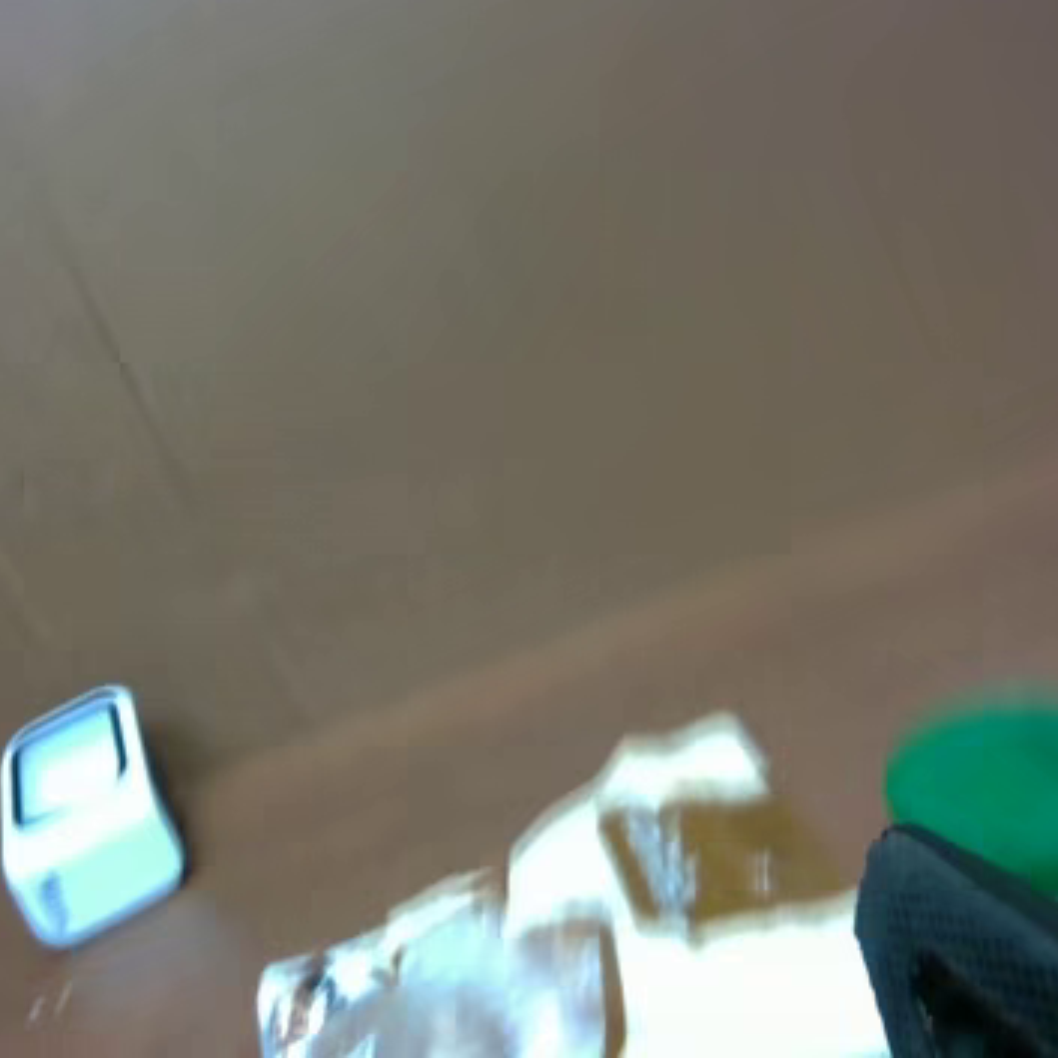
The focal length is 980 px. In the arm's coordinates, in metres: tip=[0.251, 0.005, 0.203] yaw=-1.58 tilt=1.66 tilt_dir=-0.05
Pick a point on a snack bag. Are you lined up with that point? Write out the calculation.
Snack bag: pixel (573, 909)
Where the gripper would land if lowered straight down: below the picture
Error right in the picture: about -0.018 m
Error up in the picture: about 0.175 m
Picture right, in the arm's axes = (cos(yaw), sin(yaw)) = (cos(-1.58), sin(-1.58)) = (-0.009, -1.000)
Picture up, in the arm's axes = (-sin(yaw), cos(yaw)) = (1.000, -0.009)
Move = error right * picture right + error up * picture up = -0.018 * (-0.009, -1.000) + 0.175 * (1.000, -0.009) = (0.175, 0.016) m
Goal = tip + move = (0.251, 0.005) + (0.175, 0.016) = (0.426, 0.021) m
Distance to move = sqrt(0.175^2 + 0.016^2) = 0.176 m
Lined up (within 0.02 m)? 0.176 >= 0.02, so no
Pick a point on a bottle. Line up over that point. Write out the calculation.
Bottle: pixel (1029, 804)
Where the gripper would land if lowered straight down: below the picture
Error right in the picture: about 0.106 m
Error up in the picture: about 0.128 m
Picture right, in the arm's axes = (cos(yaw), sin(yaw)) = (cos(-1.58), sin(-1.58)) = (-0.009, -1.000)
Picture up, in the arm's axes = (-sin(yaw), cos(yaw)) = (1.000, -0.009)
Move = error right * picture right + error up * picture up = 0.106 * (-0.009, -1.000) + 0.128 * (1.000, -0.009) = (0.127, -0.107) m
Goal = tip + move = (0.251, 0.005) + (0.127, -0.107) = (0.378, -0.102) m
Distance to move = sqrt(0.127^2 + (-0.107)^2) = 0.166 m
Lined up before moving (within 0.02 m)? 0.166 >= 0.02, so no
